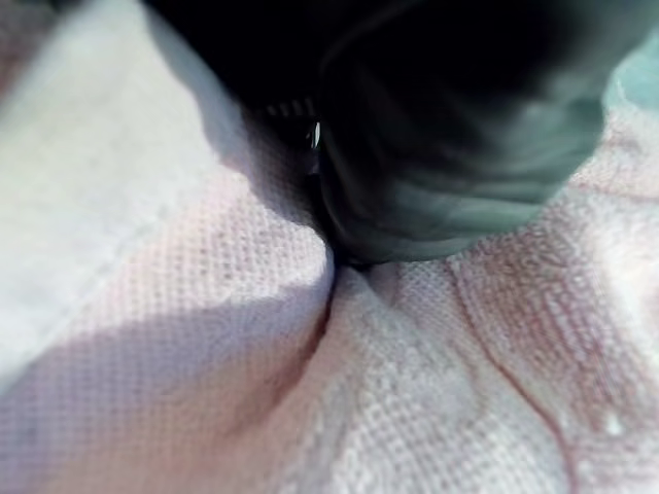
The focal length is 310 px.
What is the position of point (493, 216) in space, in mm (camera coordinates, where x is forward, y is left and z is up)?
(77, -39, 10)

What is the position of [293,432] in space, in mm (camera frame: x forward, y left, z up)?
(73, 11, -41)

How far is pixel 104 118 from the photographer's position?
0.071 m

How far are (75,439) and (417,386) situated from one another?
0.290ft

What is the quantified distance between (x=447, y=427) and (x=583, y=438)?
41 millimetres

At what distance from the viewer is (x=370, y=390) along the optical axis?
0.076m

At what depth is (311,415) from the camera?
7.4cm

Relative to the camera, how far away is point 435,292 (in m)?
0.073

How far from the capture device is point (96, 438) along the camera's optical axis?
0.078 meters

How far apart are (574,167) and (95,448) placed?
13.7cm

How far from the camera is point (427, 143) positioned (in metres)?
0.061

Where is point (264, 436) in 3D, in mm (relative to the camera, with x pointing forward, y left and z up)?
(76, 18, -44)

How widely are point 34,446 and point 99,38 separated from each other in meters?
0.103

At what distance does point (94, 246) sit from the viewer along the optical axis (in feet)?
0.248

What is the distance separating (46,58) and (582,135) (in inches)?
4.48

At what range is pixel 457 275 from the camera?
2.92 inches

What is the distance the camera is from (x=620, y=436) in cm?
8.4

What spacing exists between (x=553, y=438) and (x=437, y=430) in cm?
3.5
